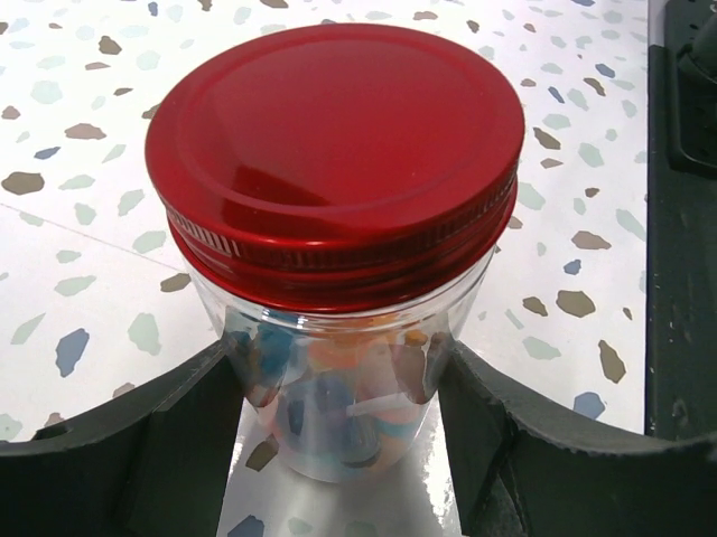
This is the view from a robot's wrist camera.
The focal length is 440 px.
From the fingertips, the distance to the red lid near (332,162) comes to 9 cm.
